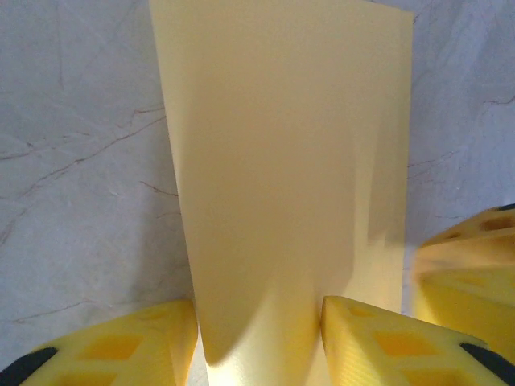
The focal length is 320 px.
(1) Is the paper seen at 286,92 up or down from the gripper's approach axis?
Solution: Shift up.
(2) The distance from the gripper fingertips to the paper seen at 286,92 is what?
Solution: About 65mm from the paper seen at 286,92.
